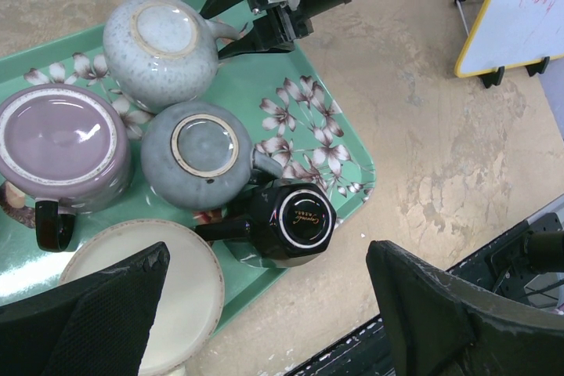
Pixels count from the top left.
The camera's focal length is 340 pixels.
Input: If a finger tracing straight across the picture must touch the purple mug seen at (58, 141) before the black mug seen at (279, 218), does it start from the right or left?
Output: left
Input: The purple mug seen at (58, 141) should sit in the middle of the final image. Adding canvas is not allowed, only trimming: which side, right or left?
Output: right
